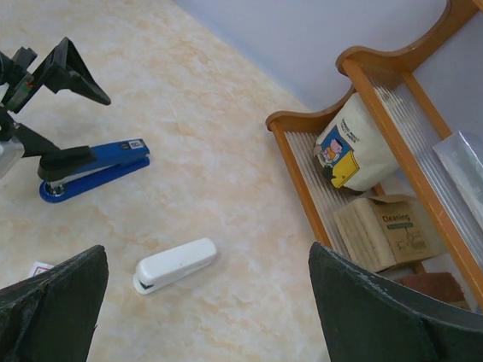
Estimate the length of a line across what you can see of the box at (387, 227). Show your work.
True size ≈ 9.8 cm
Edge pixels: (379, 197), (399, 266)
Apparent size = sqrt((399 - 379)^2 + (266 - 197)^2) = 72 px
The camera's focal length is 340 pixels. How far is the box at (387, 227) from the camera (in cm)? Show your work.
Distance from the camera = focal length * true size / apparent size = 340 * 9.8 / 72 = 46.3 cm
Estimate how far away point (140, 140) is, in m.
0.475
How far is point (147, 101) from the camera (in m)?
0.560
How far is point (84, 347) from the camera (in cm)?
12.0
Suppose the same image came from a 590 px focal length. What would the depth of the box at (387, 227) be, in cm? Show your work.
Distance from the camera = focal length * true size / apparent size = 590 * 9.8 / 72 = 80.3 cm
